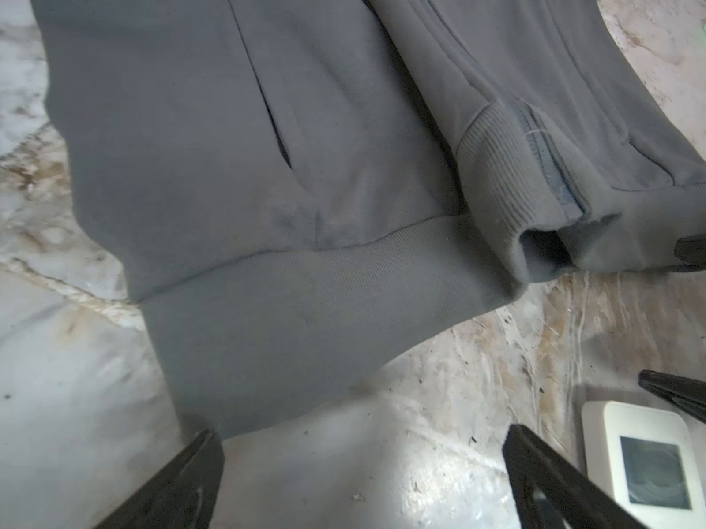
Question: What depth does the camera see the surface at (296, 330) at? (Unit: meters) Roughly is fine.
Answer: It's roughly 0.12m from the lens.

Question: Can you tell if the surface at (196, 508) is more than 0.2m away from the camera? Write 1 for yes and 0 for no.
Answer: 0

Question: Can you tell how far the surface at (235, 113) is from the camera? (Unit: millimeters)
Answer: 151mm.

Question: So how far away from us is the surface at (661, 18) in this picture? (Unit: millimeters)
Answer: About 341mm from the camera.

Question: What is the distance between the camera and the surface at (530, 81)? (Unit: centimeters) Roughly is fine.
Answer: It's 21cm away.

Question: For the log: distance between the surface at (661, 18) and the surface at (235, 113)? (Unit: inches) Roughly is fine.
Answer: roughly 19in

